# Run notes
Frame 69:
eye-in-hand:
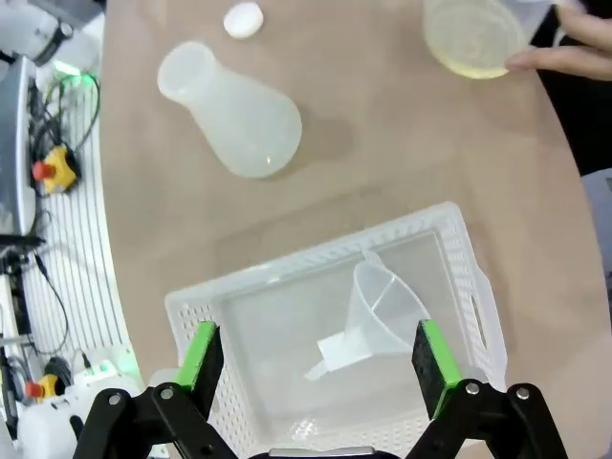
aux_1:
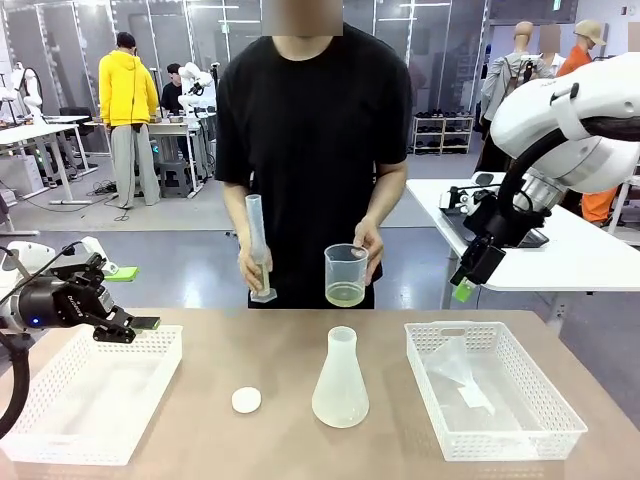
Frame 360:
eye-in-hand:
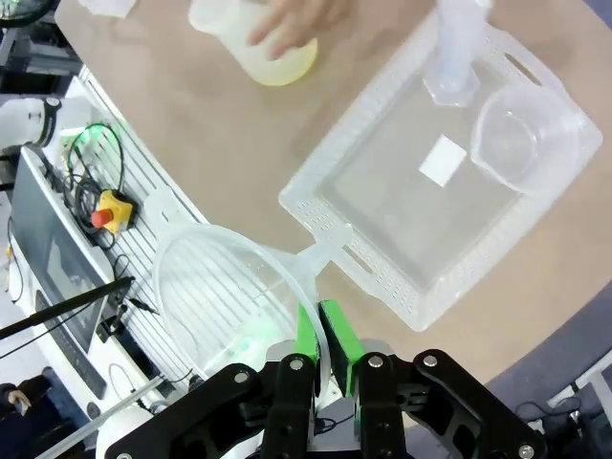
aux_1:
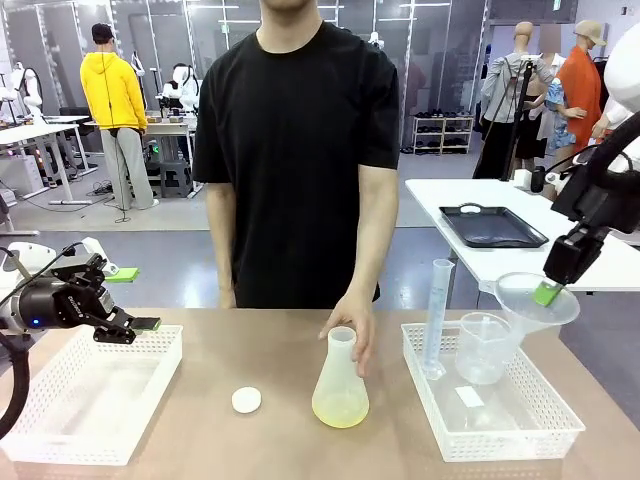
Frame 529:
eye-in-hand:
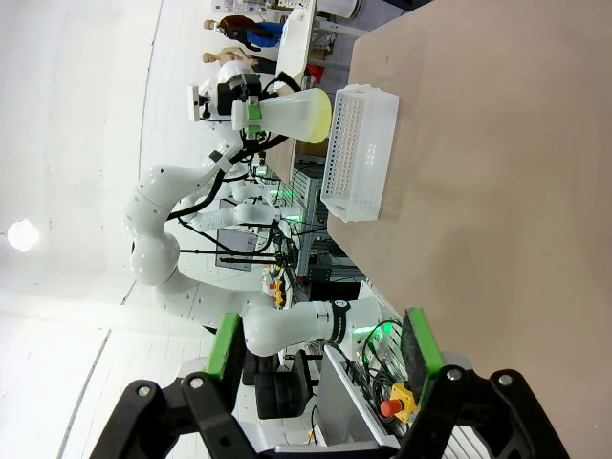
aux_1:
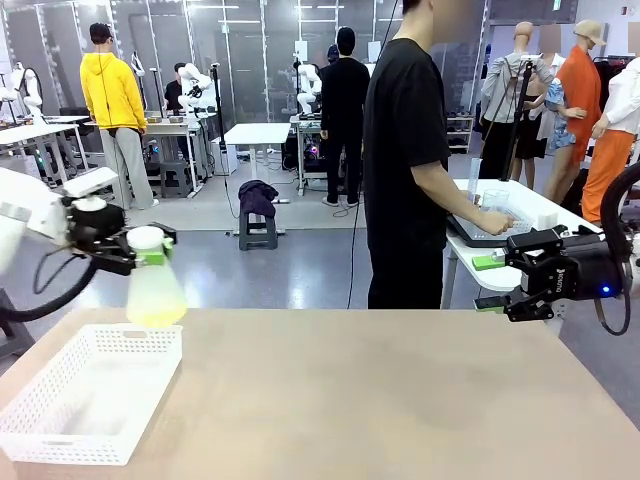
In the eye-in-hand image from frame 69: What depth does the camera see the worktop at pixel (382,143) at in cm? 35.2cm
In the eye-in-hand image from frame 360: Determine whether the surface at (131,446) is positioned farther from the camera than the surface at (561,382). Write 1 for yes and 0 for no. 0
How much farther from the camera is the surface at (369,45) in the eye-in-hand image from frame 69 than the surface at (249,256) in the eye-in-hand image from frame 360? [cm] 19.6cm
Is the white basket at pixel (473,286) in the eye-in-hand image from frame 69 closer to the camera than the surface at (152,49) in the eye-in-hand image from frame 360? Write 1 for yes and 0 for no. 1
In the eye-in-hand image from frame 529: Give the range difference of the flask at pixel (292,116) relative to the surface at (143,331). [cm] -255.6cm
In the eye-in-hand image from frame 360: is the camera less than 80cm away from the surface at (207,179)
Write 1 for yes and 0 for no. 1
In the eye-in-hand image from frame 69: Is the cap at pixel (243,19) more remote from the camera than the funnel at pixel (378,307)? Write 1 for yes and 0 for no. 1
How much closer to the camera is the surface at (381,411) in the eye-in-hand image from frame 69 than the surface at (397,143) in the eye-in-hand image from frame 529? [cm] 32.7cm
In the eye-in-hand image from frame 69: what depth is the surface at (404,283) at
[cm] 34.0cm
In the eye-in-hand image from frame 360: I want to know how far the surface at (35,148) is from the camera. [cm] 84.7cm
